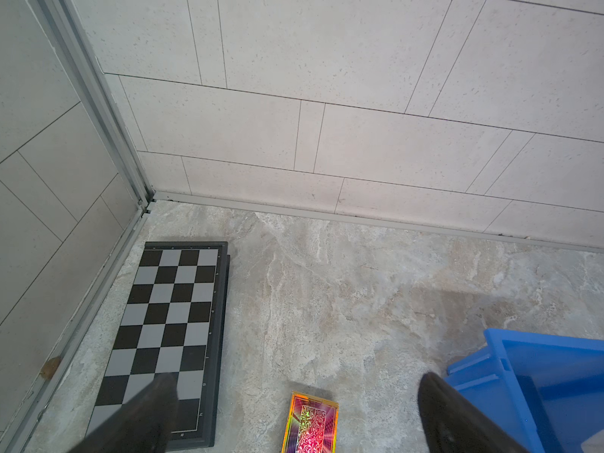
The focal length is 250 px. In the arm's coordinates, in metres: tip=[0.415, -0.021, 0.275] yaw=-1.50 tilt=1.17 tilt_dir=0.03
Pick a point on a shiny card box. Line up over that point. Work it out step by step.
Shiny card box: pixel (311, 423)
Going straight down, the gripper lands at: (279, 431)
Offset right in the image ~ 0.036 m
Offset up in the image ~ 0.007 m
Image right, in the arm's axes = (cos(yaw), sin(yaw)) = (cos(-1.50), sin(-1.50)) = (0.071, -0.997)
Image up, in the arm's axes = (-sin(yaw), cos(yaw)) = (0.997, 0.071)
Move = offset right * image right + offset up * image up = 0.036 * (0.071, -0.997) + 0.007 * (0.997, 0.071) = (0.010, -0.035) m
Goal = tip + move = (0.415, -0.021) + (0.010, -0.035) = (0.425, -0.056) m
Length of the move = sqrt(0.010**2 + (-0.035)**2) = 0.036 m
Lined up before moving (within 0.02 m)? 0.036 >= 0.02, so no
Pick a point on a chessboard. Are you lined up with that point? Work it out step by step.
Chessboard: pixel (170, 314)
Going straight down, the gripper lands at: (279, 431)
Offset right in the image ~ -0.151 m
Offset up in the image ~ 0.111 m
Image right, in the arm's axes = (cos(yaw), sin(yaw)) = (cos(-1.50), sin(-1.50)) = (0.071, -0.997)
Image up, in the arm's axes = (-sin(yaw), cos(yaw)) = (0.997, 0.071)
Move = offset right * image right + offset up * image up = -0.151 * (0.071, -0.997) + 0.111 * (0.997, 0.071) = (0.100, 0.158) m
Goal = tip + move = (0.415, -0.021) + (0.100, 0.158) = (0.515, 0.137) m
Length of the move = sqrt(0.100**2 + 0.158**2) = 0.187 m
Lined up (within 0.02 m)? 0.187 >= 0.02, so no
